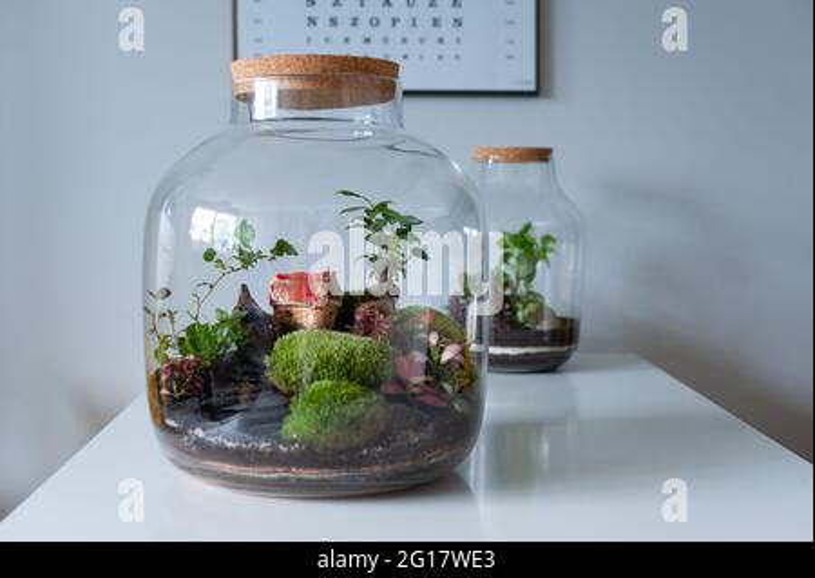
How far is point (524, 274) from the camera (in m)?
1.484
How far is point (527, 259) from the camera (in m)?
1.519
